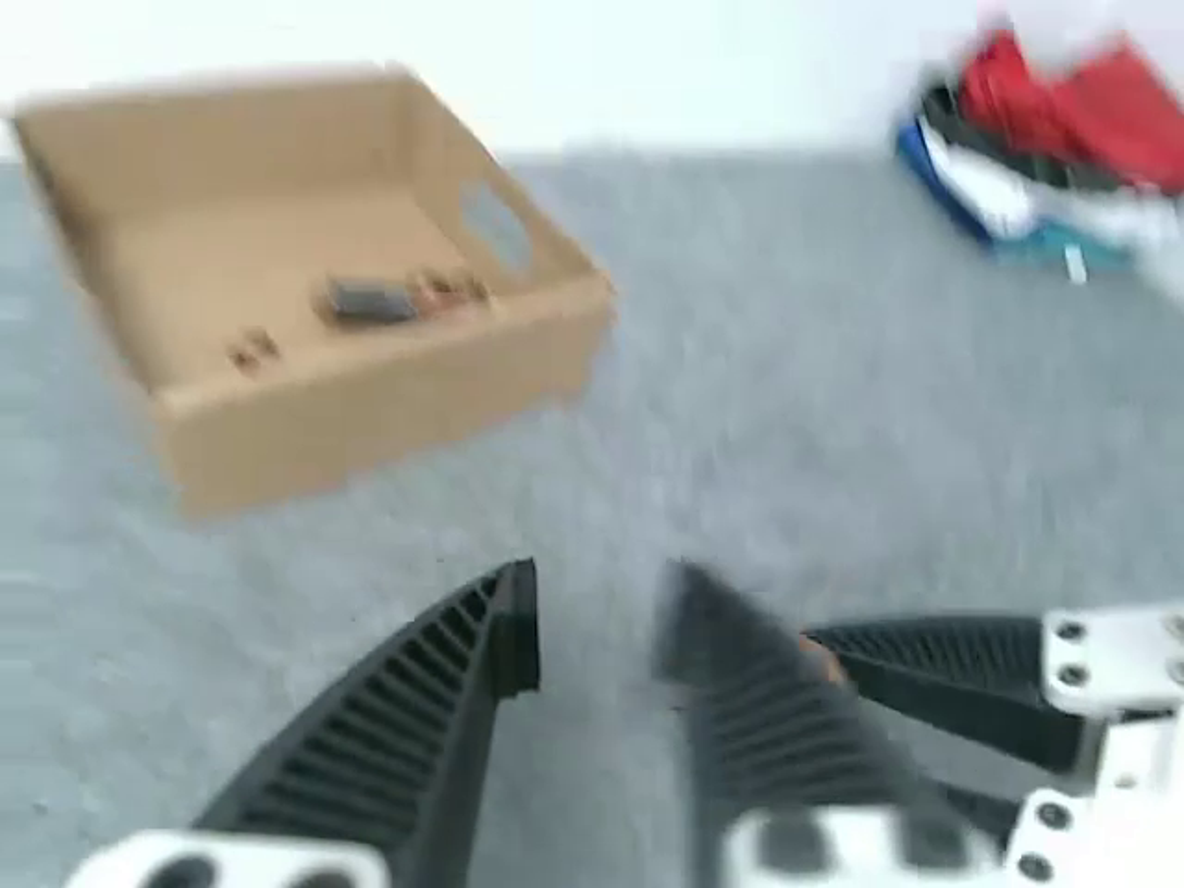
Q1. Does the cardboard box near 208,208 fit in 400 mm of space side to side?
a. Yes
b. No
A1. a. Yes

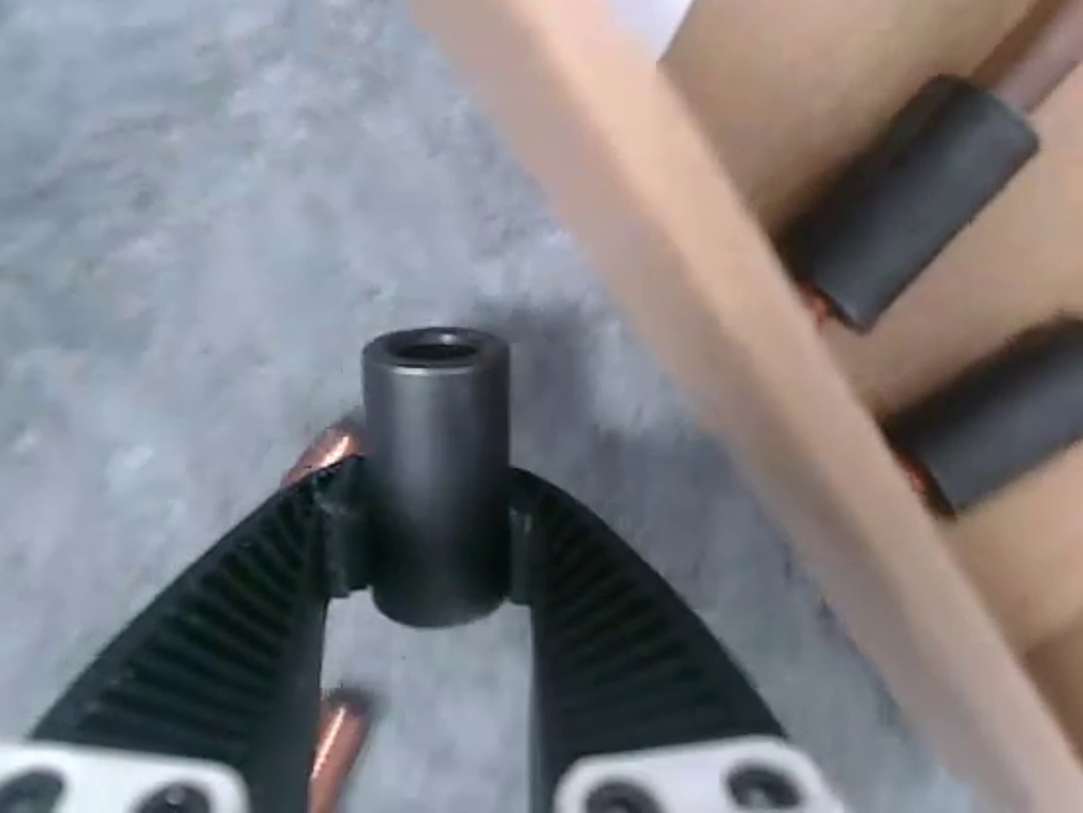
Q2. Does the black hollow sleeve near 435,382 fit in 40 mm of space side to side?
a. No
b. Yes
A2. b. Yes

